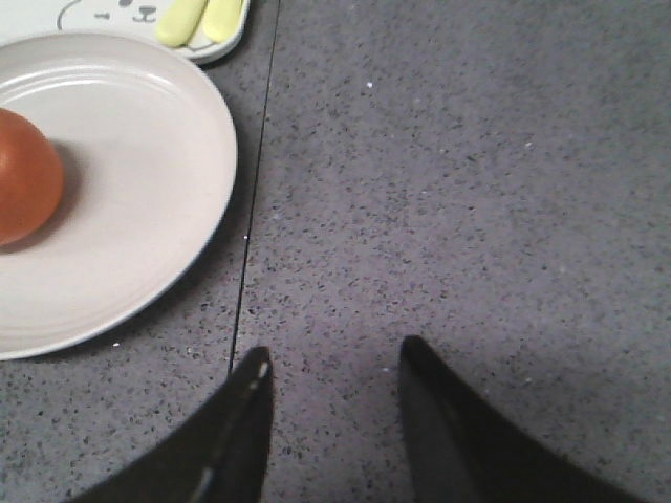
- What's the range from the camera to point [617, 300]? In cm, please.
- 26.2 centimetres
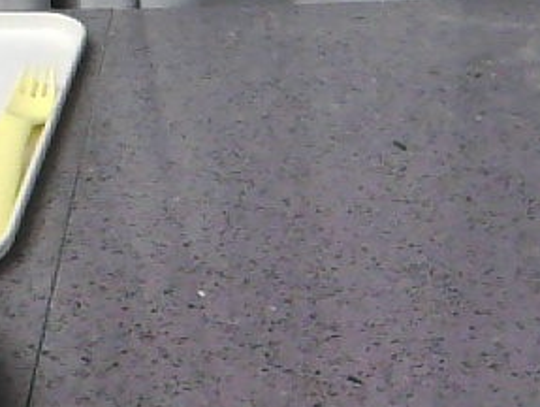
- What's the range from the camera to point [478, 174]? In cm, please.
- 47.4 centimetres
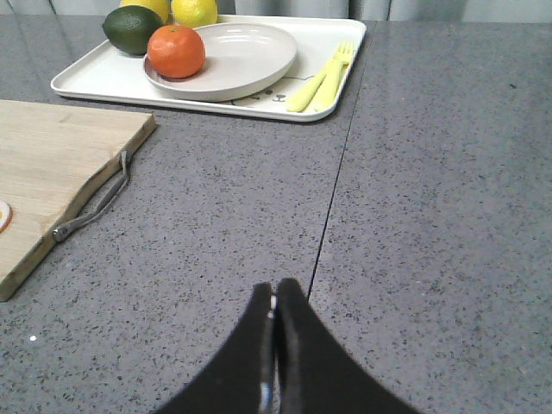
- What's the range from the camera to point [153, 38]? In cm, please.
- 53.1 centimetres
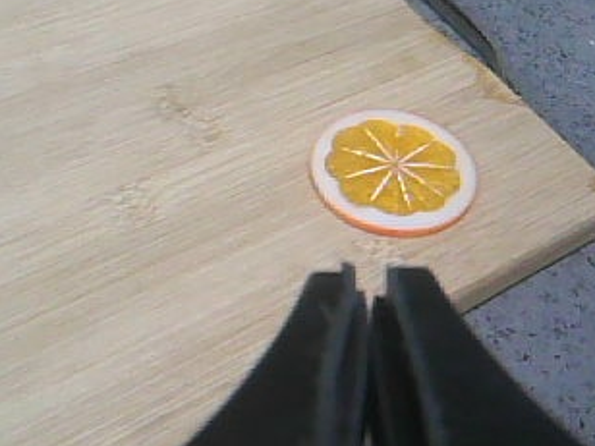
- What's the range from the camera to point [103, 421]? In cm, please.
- 26.8 centimetres
